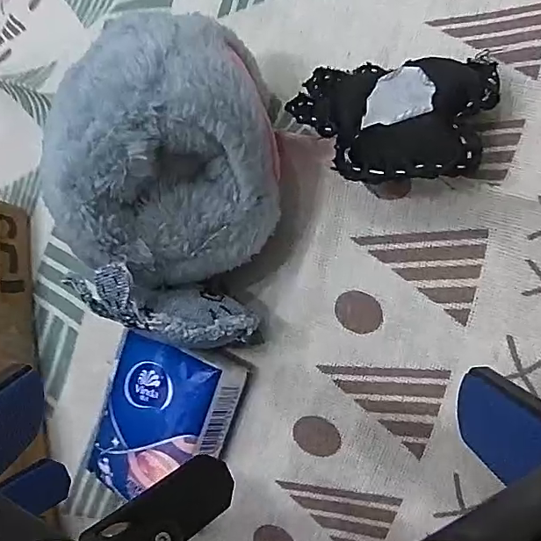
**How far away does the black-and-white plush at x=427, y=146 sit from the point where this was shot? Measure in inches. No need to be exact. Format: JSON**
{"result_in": 7}

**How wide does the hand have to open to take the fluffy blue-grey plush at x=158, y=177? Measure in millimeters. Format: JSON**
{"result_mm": 74}

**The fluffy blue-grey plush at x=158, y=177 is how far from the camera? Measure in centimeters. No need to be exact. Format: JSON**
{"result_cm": 20}

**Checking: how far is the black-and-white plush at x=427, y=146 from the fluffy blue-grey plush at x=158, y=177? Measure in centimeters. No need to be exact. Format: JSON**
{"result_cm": 8}

